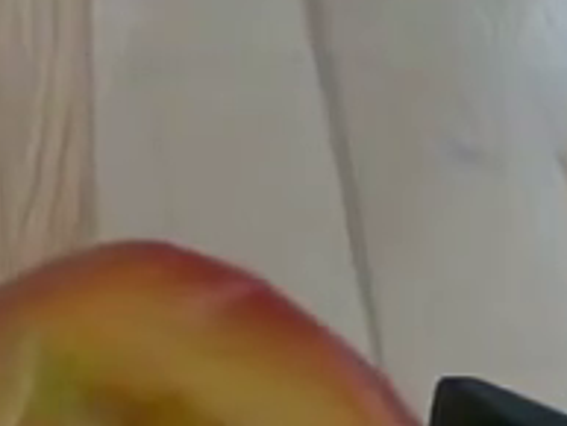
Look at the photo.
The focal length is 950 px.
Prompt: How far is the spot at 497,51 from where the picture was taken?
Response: Depth: 0.21 metres.

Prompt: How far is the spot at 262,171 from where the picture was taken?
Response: Depth: 0.18 metres.

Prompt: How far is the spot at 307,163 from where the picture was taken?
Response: Depth: 0.18 metres.

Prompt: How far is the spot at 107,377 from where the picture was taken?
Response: Depth: 0.09 metres.

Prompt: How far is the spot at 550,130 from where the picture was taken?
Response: Depth: 0.20 metres.

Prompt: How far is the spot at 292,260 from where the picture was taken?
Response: Depth: 0.17 metres.

